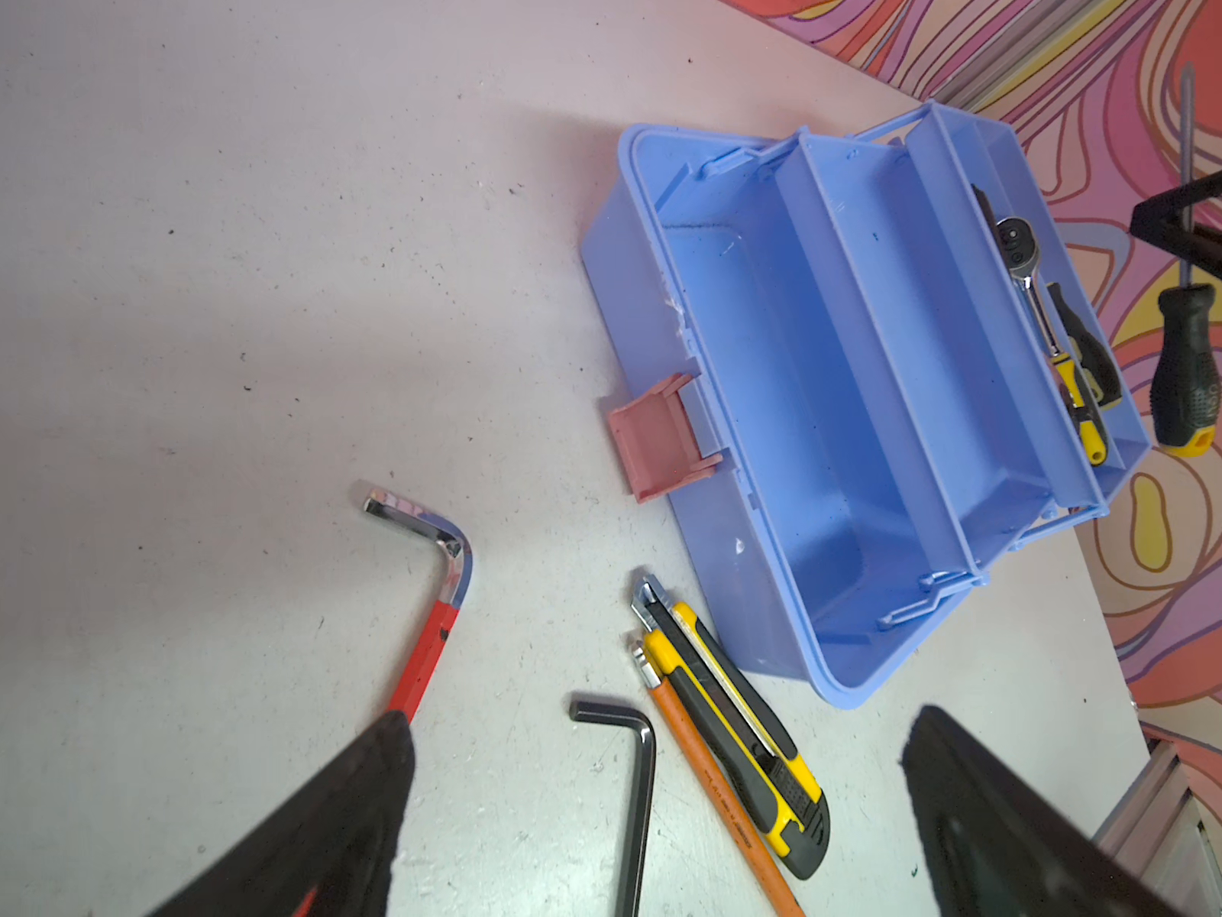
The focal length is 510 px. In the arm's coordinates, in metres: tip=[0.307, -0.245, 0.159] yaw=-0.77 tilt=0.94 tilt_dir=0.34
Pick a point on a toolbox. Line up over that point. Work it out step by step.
Toolbox: at (792, 396)
Where the gripper would land: (466, 694)
Error right in the picture ≈ 0.196 m
Error up in the picture ≈ 0.168 m
Picture right, in the arm's axes = (cos(yaw), sin(yaw)) = (cos(-0.77), sin(-0.77)) = (0.718, -0.696)
Picture up, in the arm's axes = (-sin(yaw), cos(yaw)) = (0.696, 0.718)
Move = error right * picture right + error up * picture up = 0.196 * (0.718, -0.696) + 0.168 * (0.696, 0.718) = (0.258, -0.016) m
Goal = tip + move = (0.307, -0.245) + (0.258, -0.016) = (0.565, -0.261) m
Distance to move = sqrt(0.258^2 + (-0.016)^2) = 0.258 m
Lined up before moving (within 0.02 m)? 0.258 >= 0.02, so no
